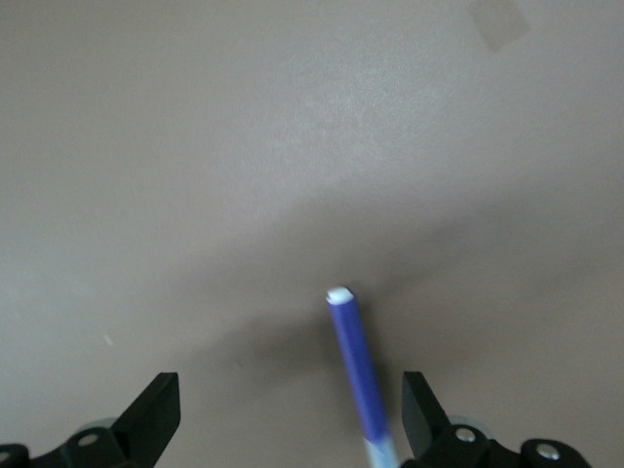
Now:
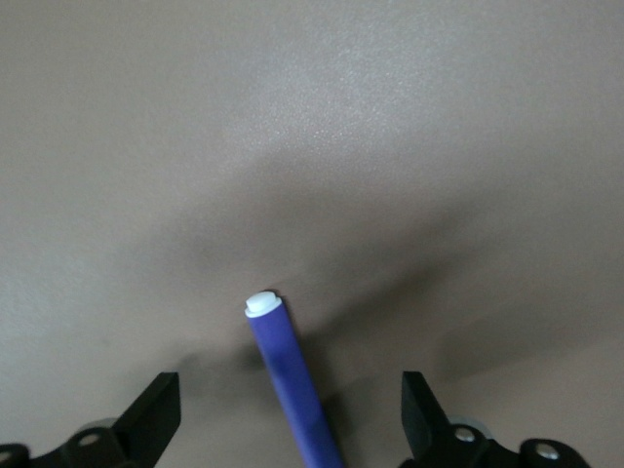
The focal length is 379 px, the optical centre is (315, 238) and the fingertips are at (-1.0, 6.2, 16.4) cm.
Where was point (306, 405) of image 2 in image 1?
[365, 371]
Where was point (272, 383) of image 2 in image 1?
[341, 355]
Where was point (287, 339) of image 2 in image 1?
[354, 321]
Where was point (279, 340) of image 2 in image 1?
[349, 322]
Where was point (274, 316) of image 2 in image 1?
[347, 304]
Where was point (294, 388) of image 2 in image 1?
[358, 358]
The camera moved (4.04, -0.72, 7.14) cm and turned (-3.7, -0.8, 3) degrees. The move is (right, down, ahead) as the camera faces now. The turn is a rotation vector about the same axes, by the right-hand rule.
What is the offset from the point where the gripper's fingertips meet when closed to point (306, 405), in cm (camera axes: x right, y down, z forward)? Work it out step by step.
In image 1: (365, 371)
Lens distortion: small
Without the rotation = (365, 371) rotated by (3.7, 0.8, -3) degrees = (375, 341)
Parallax in x = 375 - 306 = 69 px
Pixels from centre = 375 - 315 = 60 px
Depth = (focal length × move right - pixels from centre × move ahead) / parallax = (379 × 4.04 - 60 × 7.14) / 69 = (1531.16 - 428.4) / 69 = 1102.76 / 69 = 16.0 cm
Right of the camera = (x - centre x) × depth / focal length = (306 - 315) × 16.0 / 379 = -0.4 cm
Down from the camera = (y - centre y) × depth / focal length = (405 - 238) × 16.0 / 379 = 7.1 cm
From the fingertips = (right, down, depth) - fingertips = (-0.4, 7.1, 16.0) - (-1.0, 6.2, 16.4) = (0.6, 0.9, -0.4) cm
Between the fingers? yes
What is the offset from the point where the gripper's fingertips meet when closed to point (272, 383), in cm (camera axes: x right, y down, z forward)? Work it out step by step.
In image 1: (341, 355)
Lens distortion: small
Without the rotation = (341, 355) rotated by (3.7, 0.8, -3) degrees = (351, 327)
Parallax in x = 351 - 272 = 79 px
Pixels from centre = 351 - 315 = 36 px
Depth = (focal length × move right - pixels from centre × move ahead) / parallax = (379 × 4.04 - 36 × 7.14) / 79 = (1531.16 - 257.04) / 79 = 1274.12 / 79 = 16.1 cm
Right of the camera = (x - centre x) × depth / focal length = (272 - 315) × 16.1 / 379 = -1.8 cm
Down from the camera = (y - centre y) × depth / focal length = (383 - 238) × 16.1 / 379 = 6.2 cm
From the fingertips = (right, down, depth) - fingertips = (-1.8, 6.2, 16.1) - (-1.0, 6.2, 16.4) = (-0.8, 0.0, -0.3) cm
Between the fingers? yes
